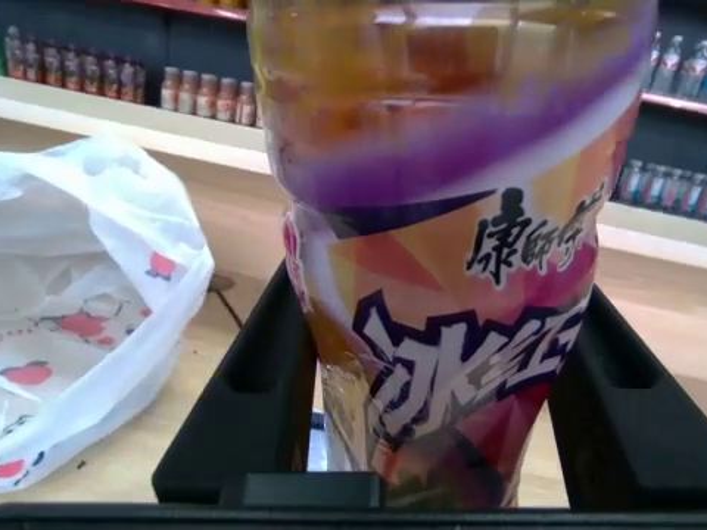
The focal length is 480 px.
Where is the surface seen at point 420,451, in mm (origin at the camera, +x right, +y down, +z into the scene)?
(13, 35, 90)

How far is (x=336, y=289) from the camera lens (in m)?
0.077

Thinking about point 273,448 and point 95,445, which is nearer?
point 273,448

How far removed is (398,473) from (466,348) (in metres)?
0.034

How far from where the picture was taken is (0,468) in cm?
26.1

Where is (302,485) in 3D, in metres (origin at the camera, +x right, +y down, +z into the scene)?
(-0.006, 0.028, 0.063)

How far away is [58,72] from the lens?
1.583 m

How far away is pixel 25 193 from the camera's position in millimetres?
393

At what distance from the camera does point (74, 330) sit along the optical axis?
0.407 m

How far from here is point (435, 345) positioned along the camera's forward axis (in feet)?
0.250

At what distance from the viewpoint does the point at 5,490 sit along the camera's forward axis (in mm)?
270

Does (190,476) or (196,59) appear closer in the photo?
(190,476)

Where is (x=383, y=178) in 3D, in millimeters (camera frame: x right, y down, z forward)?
(4, -11, 64)

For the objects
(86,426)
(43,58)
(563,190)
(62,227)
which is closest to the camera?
(563,190)

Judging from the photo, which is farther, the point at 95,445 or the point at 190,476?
the point at 95,445

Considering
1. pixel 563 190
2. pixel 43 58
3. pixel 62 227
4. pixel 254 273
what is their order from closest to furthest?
1. pixel 563 190
2. pixel 62 227
3. pixel 254 273
4. pixel 43 58

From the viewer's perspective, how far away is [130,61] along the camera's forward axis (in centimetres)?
159.1

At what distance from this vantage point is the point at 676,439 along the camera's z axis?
0.068 metres

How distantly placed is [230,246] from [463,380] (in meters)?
0.519

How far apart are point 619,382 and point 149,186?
0.334m

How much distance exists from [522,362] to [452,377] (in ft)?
0.040
